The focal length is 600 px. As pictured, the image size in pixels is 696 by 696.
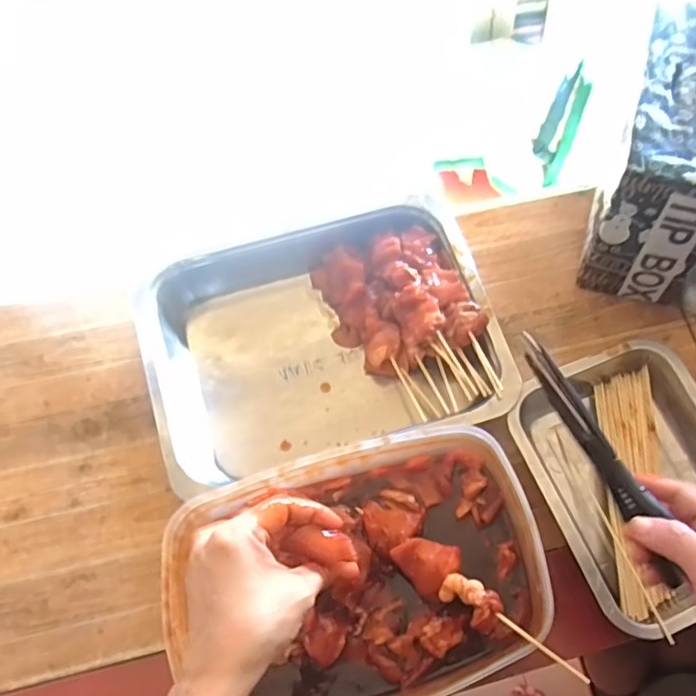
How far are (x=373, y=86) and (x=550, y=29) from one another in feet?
1.23

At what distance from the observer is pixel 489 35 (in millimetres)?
1255

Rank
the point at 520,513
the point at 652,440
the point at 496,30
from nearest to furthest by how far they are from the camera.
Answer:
1. the point at 520,513
2. the point at 652,440
3. the point at 496,30

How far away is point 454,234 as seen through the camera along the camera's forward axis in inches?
25.38

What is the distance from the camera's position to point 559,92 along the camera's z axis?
44.63 inches

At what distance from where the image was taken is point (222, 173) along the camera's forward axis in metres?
1.42

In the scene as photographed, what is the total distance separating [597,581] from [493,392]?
0.20 metres

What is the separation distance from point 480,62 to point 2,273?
3.192 ft

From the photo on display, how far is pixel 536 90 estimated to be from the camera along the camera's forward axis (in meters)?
1.16

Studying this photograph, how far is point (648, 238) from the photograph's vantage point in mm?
557

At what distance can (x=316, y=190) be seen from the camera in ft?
4.83

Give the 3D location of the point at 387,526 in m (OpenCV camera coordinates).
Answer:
(0.033, 0.149, 0.487)

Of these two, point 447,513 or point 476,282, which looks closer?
point 447,513

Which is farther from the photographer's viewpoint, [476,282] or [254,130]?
[254,130]

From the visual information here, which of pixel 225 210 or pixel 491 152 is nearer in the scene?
pixel 491 152

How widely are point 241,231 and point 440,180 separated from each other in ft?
1.47

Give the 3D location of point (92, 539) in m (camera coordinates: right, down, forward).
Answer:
(-0.235, 0.181, 0.588)

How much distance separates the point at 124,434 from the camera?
0.63 m

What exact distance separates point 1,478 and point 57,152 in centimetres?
87.9

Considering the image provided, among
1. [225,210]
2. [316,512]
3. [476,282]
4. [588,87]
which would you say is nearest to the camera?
[316,512]

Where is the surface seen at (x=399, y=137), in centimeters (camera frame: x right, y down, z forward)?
(11.5, -42.8, 133.1)

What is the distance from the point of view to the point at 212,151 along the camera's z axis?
142.6 cm

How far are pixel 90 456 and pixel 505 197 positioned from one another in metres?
0.92
